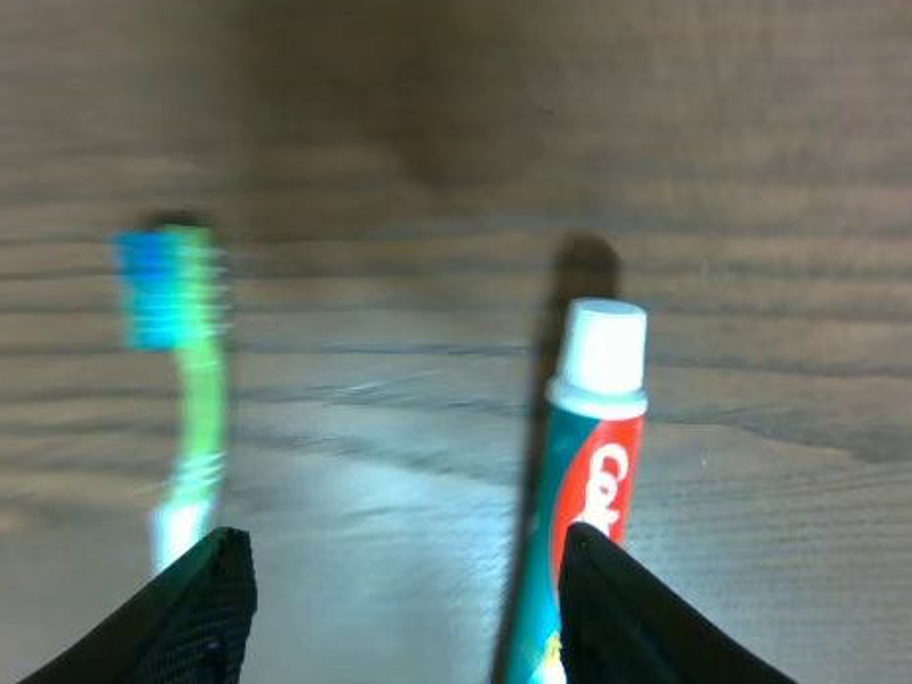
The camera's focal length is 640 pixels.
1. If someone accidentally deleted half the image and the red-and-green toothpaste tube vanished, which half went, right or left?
Right
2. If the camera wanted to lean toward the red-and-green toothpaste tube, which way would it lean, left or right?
Right
